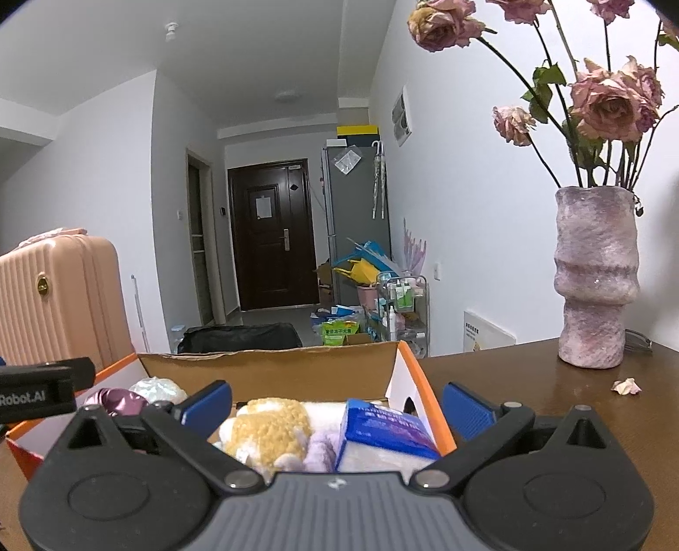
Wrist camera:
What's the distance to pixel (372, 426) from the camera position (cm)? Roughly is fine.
16 cm
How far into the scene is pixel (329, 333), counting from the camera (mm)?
2464 mm
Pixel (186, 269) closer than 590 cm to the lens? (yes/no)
yes
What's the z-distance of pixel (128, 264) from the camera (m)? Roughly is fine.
2.34 m
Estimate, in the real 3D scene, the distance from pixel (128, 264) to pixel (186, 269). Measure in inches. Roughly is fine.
29 in
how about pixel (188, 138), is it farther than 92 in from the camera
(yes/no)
yes
